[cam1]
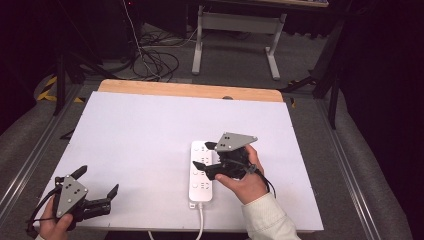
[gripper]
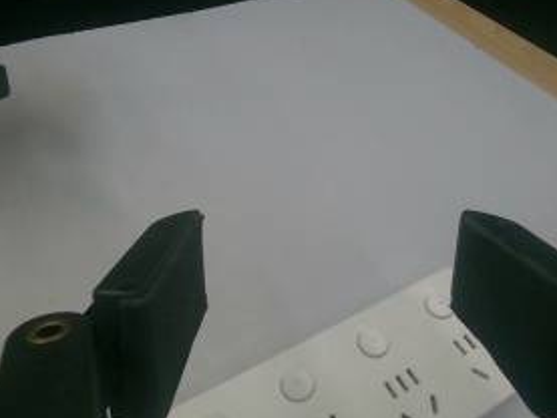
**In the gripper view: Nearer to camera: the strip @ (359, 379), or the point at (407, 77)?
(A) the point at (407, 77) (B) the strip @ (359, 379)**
(B)

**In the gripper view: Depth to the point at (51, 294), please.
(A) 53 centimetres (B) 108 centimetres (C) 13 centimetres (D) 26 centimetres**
(D)

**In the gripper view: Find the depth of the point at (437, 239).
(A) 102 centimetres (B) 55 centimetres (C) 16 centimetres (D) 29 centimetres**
(D)

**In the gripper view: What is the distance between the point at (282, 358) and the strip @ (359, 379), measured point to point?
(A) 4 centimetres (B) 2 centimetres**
(A)

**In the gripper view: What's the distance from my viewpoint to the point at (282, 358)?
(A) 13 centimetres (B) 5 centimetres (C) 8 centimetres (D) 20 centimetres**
(D)

